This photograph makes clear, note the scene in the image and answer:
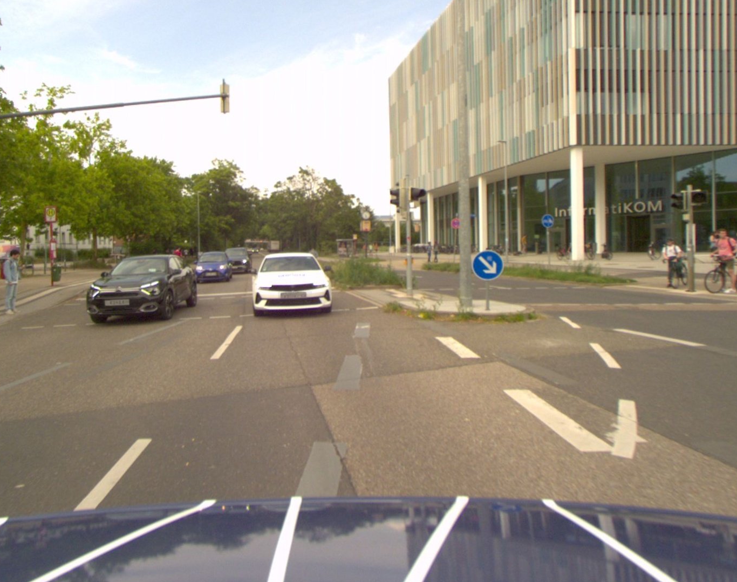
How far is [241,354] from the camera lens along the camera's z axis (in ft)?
25.1

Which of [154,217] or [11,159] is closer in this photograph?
[11,159]

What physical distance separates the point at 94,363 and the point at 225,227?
228 feet

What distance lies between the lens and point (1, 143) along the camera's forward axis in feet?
42.6

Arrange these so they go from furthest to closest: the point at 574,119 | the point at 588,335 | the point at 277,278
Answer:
the point at 574,119
the point at 277,278
the point at 588,335

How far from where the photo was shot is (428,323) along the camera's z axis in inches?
394

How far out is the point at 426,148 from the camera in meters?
62.8

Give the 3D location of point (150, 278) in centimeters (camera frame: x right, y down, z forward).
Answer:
(-521, -28, 1097)

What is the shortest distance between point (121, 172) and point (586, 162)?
128 ft

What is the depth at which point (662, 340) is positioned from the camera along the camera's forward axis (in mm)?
8945

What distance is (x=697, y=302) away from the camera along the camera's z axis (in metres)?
14.8

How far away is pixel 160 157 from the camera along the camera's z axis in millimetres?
64579

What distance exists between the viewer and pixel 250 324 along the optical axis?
10565 millimetres

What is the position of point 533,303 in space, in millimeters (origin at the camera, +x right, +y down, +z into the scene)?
(4202, 283, 13867)

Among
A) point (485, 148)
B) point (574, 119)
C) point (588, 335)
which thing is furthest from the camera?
point (485, 148)

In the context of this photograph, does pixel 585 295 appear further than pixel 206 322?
Yes

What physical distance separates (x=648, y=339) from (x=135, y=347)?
8702mm

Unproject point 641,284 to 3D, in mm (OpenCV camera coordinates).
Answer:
(9482, -334, 19251)

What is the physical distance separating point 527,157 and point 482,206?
10018 mm

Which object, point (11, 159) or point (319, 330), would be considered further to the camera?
point (11, 159)

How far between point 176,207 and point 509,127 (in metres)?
33.6

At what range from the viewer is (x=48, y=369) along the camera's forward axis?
6817 millimetres

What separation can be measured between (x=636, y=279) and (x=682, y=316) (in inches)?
391
